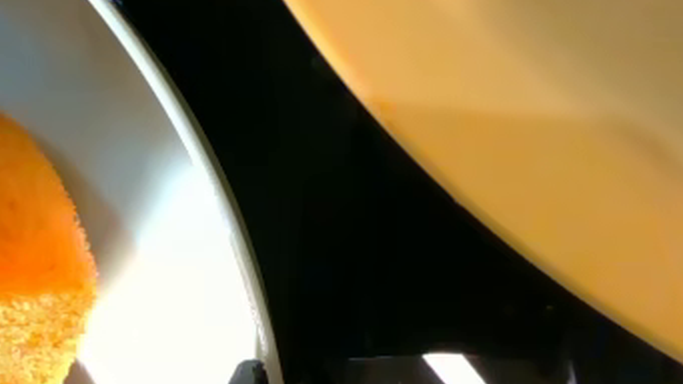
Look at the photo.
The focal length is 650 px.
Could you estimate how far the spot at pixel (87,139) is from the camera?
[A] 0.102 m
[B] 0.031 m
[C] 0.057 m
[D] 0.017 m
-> [A]
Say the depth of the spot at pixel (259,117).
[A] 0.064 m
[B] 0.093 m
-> [B]
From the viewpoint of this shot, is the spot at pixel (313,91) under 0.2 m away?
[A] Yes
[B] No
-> [A]
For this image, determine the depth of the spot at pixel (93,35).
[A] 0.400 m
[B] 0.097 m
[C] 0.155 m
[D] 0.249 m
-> [B]
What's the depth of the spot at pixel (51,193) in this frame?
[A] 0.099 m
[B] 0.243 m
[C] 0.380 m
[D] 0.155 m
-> [A]
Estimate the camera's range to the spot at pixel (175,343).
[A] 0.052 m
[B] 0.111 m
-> [B]
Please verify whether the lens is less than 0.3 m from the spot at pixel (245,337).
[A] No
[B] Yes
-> [B]
